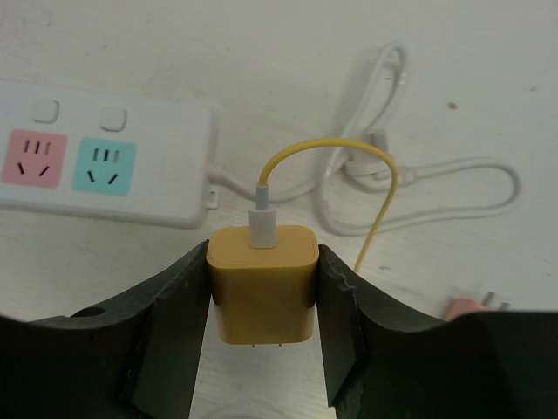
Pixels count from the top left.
Is the x-value of the white power strip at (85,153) larger than that of the yellow plug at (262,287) in the image? -> no
If a tape measure were stretched from the white power strip to the yellow plug, which way would it unroll in the image, left or right? -> right
